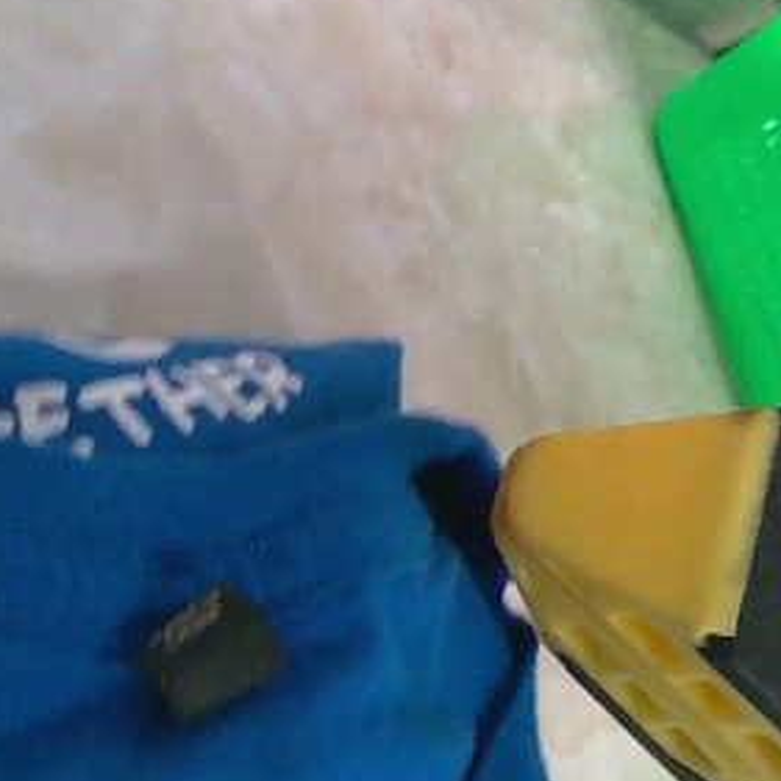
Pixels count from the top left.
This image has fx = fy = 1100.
After exchanging the two side halves of this picture, would the left half contain the part of the cloth at [48, 518]? no
To get the cloth at [48, 518] centred in the shot as soon as possible, should the camera turn right or left? left
Which side of centre would the small black tag at [212, 648] appear on in a copy of this photo wrongly mirrored left-to-right twice, right or left? left
